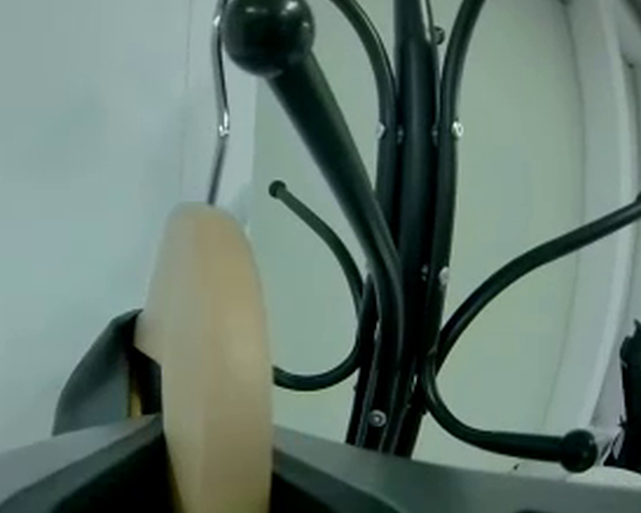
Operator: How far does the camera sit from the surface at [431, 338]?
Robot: 0.241 m.
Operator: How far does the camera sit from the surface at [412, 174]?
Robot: 0.234 m.
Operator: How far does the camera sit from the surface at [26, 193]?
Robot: 0.293 m.
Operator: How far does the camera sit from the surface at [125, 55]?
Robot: 0.340 m.
